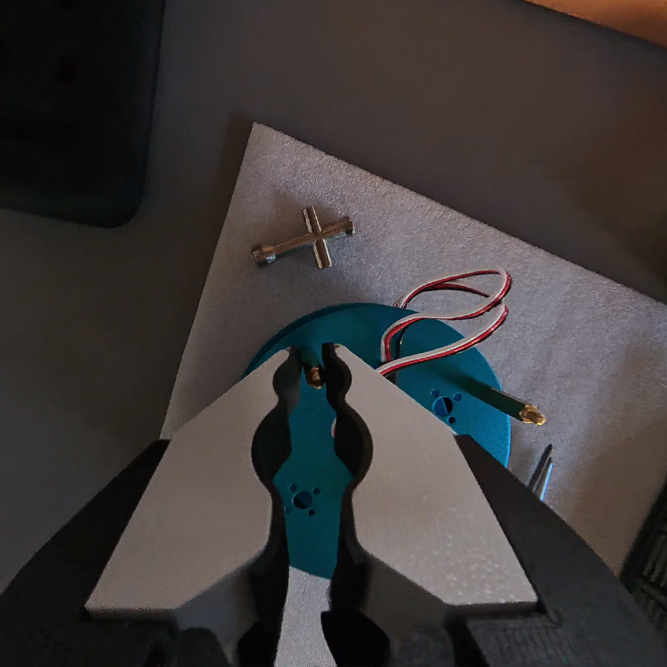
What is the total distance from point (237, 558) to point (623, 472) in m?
0.270

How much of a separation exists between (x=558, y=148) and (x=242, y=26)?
152 mm

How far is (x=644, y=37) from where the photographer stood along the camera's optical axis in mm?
232

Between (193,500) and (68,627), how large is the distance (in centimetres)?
2.6

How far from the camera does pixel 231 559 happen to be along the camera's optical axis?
2.59 inches

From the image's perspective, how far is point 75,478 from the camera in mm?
204

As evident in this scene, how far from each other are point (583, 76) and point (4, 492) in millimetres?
330

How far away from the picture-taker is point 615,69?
23.4 centimetres

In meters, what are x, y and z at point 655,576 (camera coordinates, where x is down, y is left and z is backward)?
(0.145, -0.189, -0.256)

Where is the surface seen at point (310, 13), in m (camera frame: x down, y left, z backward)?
(-0.128, 0.010, -0.205)

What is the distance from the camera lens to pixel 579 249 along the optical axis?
0.242 meters

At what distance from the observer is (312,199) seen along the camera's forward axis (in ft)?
0.689

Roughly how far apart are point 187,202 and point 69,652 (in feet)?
0.589

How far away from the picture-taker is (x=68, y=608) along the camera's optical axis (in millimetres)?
58

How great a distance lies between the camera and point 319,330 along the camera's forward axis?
0.176 meters

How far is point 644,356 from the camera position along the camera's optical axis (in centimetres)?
25.3

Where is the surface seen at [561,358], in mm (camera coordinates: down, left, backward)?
(16, -120, -244)
